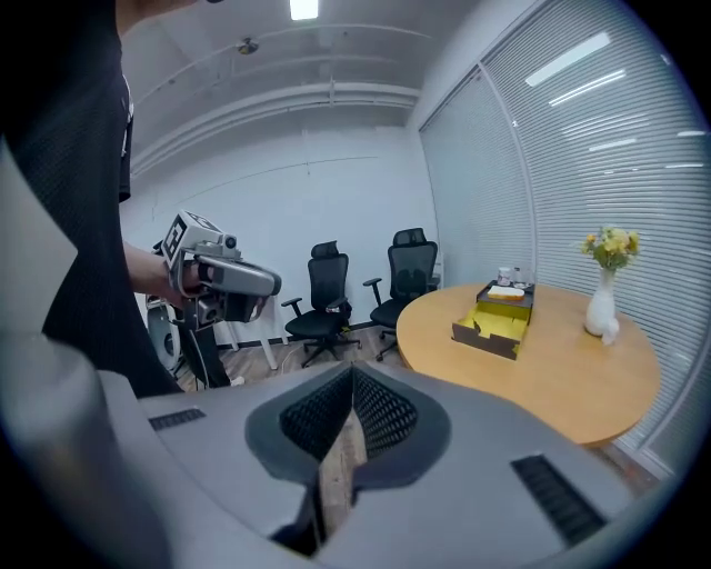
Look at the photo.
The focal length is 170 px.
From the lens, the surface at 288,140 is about 64.5 in away.
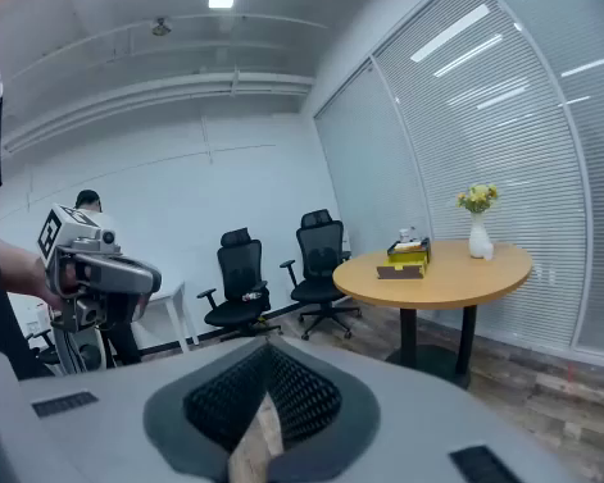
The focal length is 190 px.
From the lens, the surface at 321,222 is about 82.2 in away.
